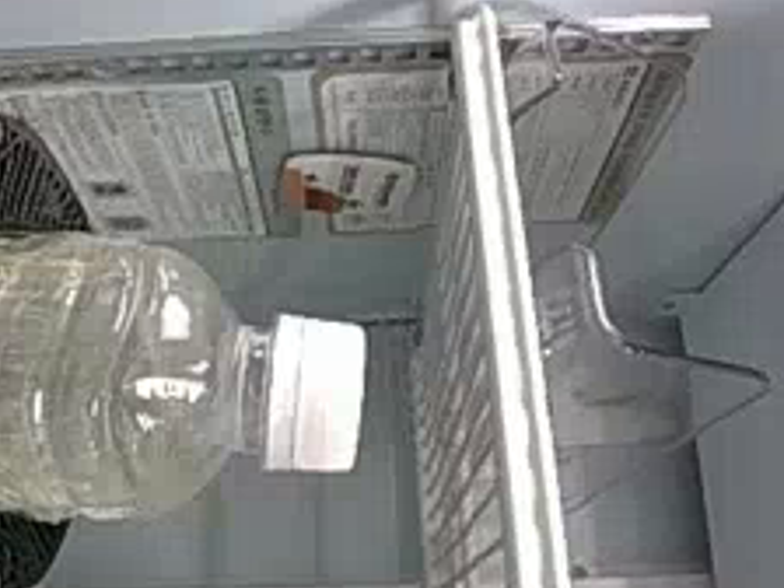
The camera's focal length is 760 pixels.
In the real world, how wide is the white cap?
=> 1.8 centimeters.
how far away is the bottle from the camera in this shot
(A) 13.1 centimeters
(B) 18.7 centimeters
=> (A) 13.1 centimeters
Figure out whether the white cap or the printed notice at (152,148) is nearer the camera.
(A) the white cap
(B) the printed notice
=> (A) the white cap
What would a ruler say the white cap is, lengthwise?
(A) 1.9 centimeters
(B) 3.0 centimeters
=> (B) 3.0 centimeters
